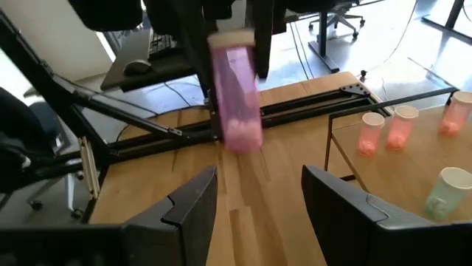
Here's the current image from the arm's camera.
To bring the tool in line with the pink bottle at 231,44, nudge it left.
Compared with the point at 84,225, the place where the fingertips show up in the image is higher.
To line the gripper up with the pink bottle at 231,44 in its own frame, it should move 0.02 m left and 0.05 m up.
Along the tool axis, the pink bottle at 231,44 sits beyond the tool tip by 0.05 m.
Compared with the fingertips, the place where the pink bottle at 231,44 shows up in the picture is higher.
